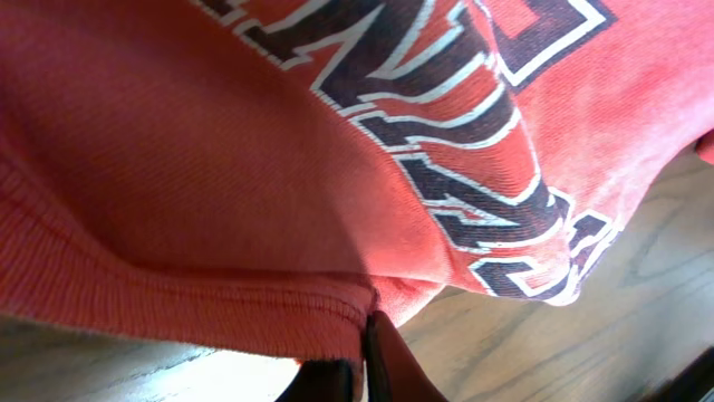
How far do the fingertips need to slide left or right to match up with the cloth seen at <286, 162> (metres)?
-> 0.015m to the left
